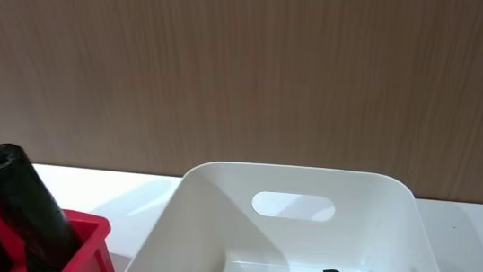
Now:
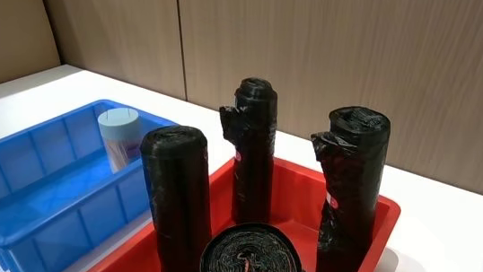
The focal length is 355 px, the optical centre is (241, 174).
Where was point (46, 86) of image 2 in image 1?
out of view
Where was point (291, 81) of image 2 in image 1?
[42, 115]
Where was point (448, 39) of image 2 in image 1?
[149, 54]
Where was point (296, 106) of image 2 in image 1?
[58, 138]
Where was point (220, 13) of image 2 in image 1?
out of view
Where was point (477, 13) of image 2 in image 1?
[159, 29]
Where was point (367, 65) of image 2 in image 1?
[98, 87]
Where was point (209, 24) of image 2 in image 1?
out of view
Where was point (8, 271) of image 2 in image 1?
out of view
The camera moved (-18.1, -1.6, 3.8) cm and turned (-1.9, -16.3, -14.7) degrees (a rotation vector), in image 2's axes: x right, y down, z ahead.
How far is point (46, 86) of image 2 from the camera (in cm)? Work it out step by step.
Match in image 1: out of view, so can't triangulate
Estimated depth ≈ 72.8 cm
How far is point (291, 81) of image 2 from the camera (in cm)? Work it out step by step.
Match in image 1: (42, 115)
Lens distortion: small
Corrected for the turn = (42, 115) rotated by (1.9, 16.3, 14.7) degrees = (177, 77)
Shift in x = 177 - 291 = -114 px
Pixels from centre = 177 - 241 = -64 px
Depth = (focal length * move right - pixels from centre * move ahead) / shift = (355 * (-18.1) - (-64) * 3.8) / (-114) = (-6425.5 - (-243.2)) / (-114) = -6182.3 / (-114) = 54.2 cm
